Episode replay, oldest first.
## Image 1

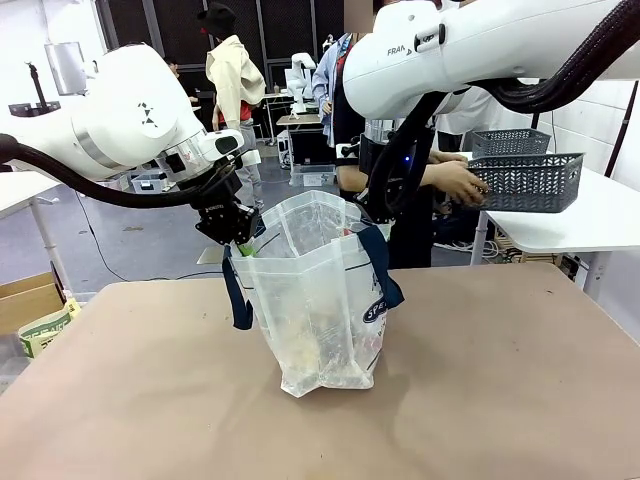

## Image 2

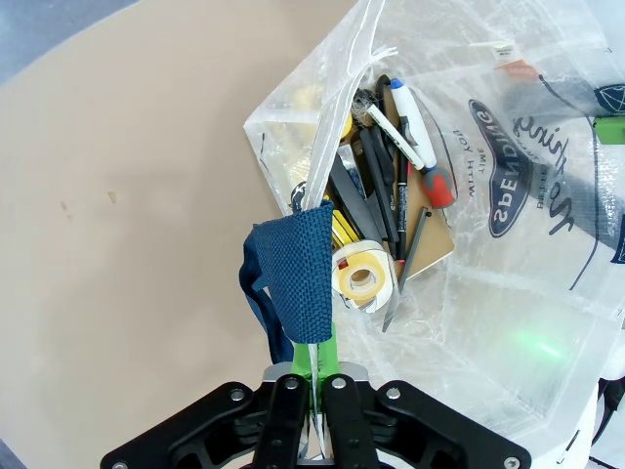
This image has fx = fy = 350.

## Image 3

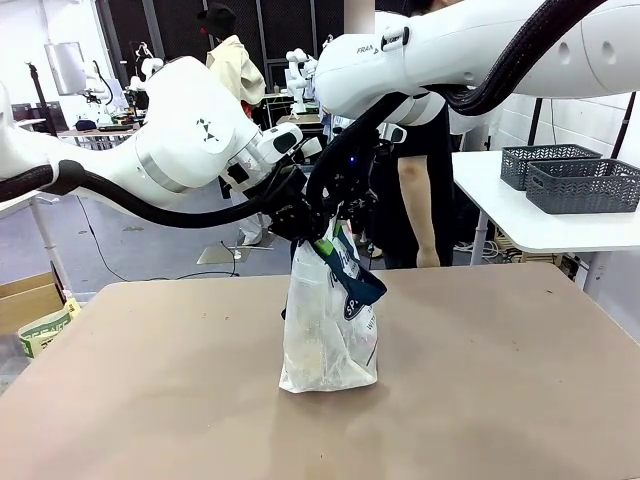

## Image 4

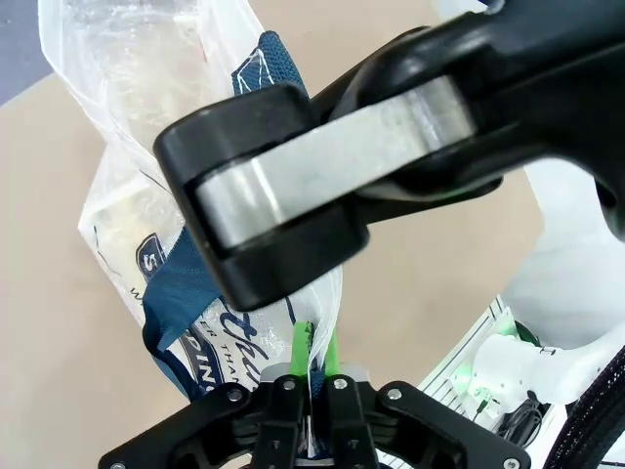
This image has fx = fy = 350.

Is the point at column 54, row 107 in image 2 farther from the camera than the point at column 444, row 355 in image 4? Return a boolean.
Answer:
False
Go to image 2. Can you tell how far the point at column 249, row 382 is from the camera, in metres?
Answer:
0.391
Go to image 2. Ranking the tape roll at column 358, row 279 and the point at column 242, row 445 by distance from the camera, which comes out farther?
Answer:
tape roll at column 358, row 279
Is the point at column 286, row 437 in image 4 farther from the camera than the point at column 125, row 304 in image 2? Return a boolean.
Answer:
False
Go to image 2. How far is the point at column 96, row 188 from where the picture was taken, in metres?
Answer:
0.308
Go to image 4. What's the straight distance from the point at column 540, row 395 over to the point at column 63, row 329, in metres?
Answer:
0.789
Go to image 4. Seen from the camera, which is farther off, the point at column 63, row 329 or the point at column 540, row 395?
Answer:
point at column 540, row 395
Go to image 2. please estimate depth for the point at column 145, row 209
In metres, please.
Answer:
0.328
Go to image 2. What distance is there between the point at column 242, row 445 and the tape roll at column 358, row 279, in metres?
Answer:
0.147
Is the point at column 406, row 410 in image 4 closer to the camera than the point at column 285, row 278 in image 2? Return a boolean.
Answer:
True
